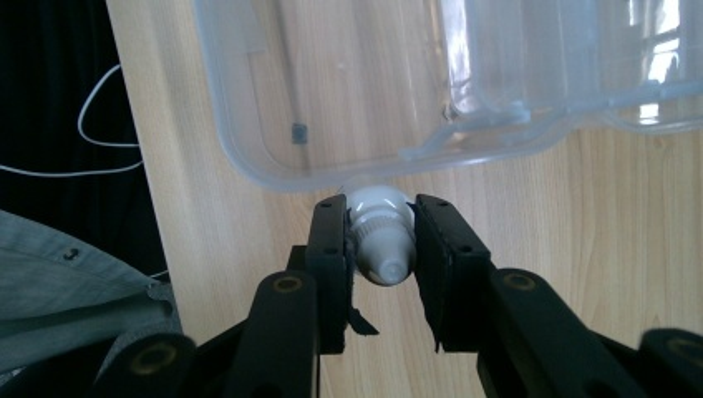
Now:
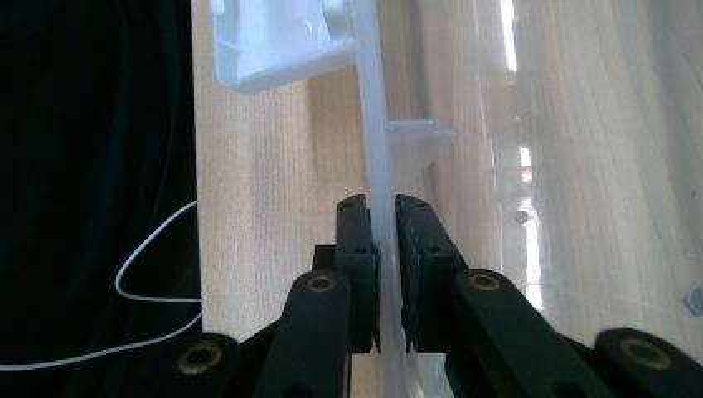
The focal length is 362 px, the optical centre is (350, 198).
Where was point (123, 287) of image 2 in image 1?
[85, 131]
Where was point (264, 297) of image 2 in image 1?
[184, 125]
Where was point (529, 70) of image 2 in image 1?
out of view
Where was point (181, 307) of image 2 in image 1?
[132, 151]
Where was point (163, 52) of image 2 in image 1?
out of view
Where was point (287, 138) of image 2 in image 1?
[185, 14]
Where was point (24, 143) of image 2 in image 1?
out of view
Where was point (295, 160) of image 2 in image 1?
[193, 30]
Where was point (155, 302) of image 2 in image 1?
[111, 145]
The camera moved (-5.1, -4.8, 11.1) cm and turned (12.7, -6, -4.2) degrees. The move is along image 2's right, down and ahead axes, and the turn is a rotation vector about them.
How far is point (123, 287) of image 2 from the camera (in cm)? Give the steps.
Same point in image 1: (85, 131)
Lens distortion: small
With the camera's turn undone = (85, 131) rotated by (-12.7, 6, 4.2) degrees = (146, 197)
Parallax in y = 197 - 287 = -90 px
Pixels from centre = 197 - 198 = -1 px
Depth = (focal length × move down - pixels from centre × move ahead) / parallax = (362 × (-4.8) - (-1) × 11.1) / (-90) = (-1737.6 - (-11.1)) / (-90) = -1726.5 / (-90) = 19.2 cm
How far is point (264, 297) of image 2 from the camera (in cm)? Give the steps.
Same point in image 1: (184, 125)
Lens distortion: small
With the camera's turn undone = (184, 125) rotated by (-12.7, 6, 4.2) degrees = (234, 198)
Parallax in y = 198 - 297 = -99 px
Pixels from centre = 198 - 198 = 0 px
Depth = (focal length × move down - pixels from centre × move ahead) / parallax = (362 × (-4.8) - 0 × 11.1) / (-99) = (-1737.6 - 0) / (-99) = -1737.6 / (-99) = 17.6 cm
